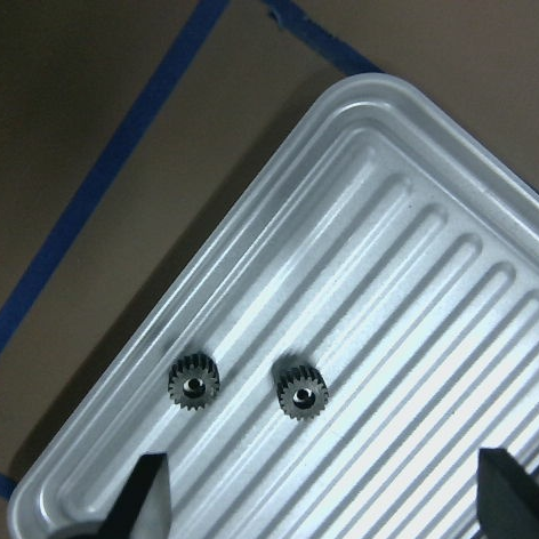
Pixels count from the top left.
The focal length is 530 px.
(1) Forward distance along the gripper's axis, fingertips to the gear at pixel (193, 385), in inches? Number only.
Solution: 2.6
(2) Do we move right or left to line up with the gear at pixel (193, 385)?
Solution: left
